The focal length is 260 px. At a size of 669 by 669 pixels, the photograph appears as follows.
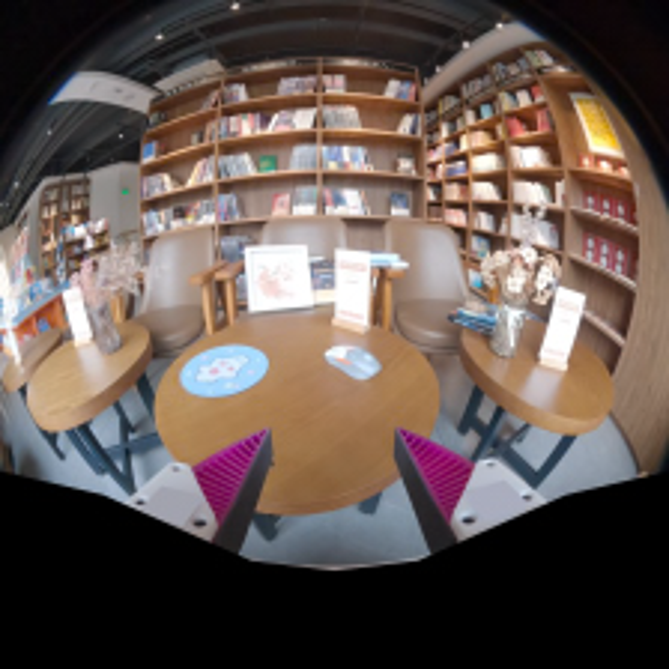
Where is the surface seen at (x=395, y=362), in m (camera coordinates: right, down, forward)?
(0.136, 0.066, 0.572)

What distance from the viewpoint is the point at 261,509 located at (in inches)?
10.63

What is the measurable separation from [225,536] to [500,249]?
3.249 meters

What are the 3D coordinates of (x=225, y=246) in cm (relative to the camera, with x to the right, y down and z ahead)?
(-91.3, -72.9, 197.2)

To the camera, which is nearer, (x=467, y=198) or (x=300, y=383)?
(x=300, y=383)

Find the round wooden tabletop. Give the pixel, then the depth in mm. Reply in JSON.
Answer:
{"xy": [300, 449], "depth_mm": 355}

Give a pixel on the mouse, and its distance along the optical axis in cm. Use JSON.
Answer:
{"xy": [353, 362], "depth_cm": 52.5}

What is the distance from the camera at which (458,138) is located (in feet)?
8.143

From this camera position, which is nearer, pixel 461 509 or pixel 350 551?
pixel 461 509

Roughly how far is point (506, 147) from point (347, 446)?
2882 millimetres

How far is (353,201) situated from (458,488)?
2137 mm

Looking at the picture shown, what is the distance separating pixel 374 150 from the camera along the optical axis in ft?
6.236

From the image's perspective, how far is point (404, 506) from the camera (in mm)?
700

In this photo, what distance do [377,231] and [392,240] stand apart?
1.101m

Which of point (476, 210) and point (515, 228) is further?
point (476, 210)

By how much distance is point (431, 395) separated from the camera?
1.527 ft

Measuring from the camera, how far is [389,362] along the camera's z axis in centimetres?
57.2

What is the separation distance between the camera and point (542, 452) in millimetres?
783

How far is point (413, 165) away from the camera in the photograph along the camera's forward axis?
5.948 feet

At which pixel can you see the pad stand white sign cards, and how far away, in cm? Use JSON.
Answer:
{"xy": [353, 288], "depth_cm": 68.4}
